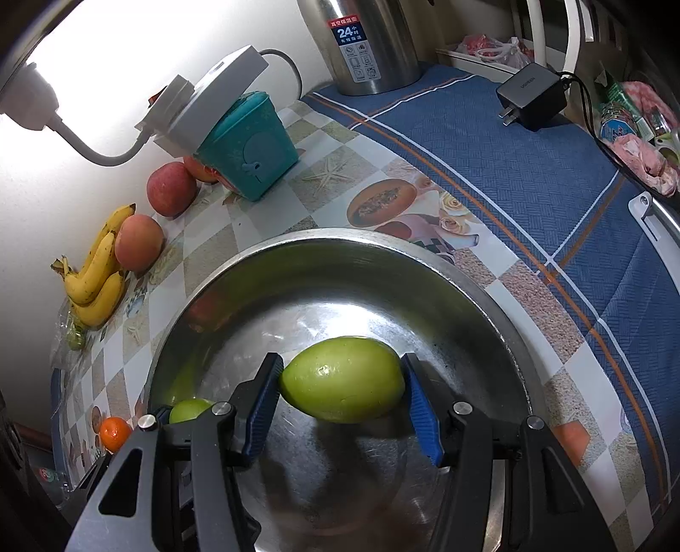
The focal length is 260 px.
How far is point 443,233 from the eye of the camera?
0.488ft

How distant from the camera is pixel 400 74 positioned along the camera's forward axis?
0.24 m

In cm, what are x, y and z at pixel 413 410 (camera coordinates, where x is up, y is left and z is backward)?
(-4.8, -3.0, -9.4)

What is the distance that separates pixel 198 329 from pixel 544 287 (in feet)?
0.72

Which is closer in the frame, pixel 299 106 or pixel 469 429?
pixel 469 429

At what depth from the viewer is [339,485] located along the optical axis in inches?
4.35

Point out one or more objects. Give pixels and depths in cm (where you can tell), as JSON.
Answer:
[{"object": "black charger", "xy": [534, 96]}, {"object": "blue cloth", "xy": [531, 170], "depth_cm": 14.3}]

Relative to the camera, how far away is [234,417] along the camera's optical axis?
75 mm

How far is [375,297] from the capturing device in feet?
0.46

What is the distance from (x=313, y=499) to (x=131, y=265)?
1.034 ft

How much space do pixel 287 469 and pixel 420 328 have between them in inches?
4.33

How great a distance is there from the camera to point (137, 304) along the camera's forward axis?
247 millimetres

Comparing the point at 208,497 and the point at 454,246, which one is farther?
the point at 454,246

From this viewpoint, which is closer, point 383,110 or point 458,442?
point 458,442

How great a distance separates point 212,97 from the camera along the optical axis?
0.464 ft

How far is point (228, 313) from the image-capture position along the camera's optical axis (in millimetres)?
167

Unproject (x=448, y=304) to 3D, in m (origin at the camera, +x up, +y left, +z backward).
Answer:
(-0.005, -0.049, -0.109)

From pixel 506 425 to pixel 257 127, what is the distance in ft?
0.83
